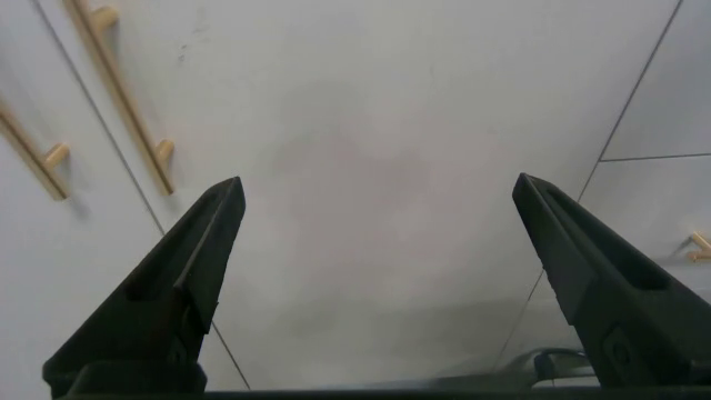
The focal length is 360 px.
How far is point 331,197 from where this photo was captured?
323 millimetres

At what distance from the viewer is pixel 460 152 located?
11.85 inches

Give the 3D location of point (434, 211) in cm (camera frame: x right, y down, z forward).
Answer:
(7.6, 0.9, 34.6)

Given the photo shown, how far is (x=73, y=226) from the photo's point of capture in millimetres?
319

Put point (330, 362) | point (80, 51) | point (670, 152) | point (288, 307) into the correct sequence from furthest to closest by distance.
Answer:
point (330, 362) → point (288, 307) → point (670, 152) → point (80, 51)

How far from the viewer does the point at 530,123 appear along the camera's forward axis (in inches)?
11.32

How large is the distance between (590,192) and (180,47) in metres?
0.370

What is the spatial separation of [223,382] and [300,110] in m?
0.507

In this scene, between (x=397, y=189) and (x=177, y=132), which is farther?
(x=397, y=189)

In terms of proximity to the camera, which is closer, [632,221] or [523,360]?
[632,221]

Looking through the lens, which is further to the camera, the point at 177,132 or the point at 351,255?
the point at 351,255

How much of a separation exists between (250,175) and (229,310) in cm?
21.7

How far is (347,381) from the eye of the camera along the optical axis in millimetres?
619

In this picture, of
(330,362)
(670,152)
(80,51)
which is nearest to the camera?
(80,51)

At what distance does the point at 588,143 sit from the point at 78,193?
17.05 inches

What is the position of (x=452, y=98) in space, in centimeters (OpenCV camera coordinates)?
(7.1, -7.6, 26.6)

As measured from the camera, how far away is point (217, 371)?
547mm

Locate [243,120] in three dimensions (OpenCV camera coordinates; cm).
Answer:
(-8.2, -6.0, 26.3)

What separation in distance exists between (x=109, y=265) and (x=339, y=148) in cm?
26.9

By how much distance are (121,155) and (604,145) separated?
1.307 feet

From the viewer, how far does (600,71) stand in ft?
0.860

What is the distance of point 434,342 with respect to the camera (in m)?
0.538

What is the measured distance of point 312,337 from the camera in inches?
19.62
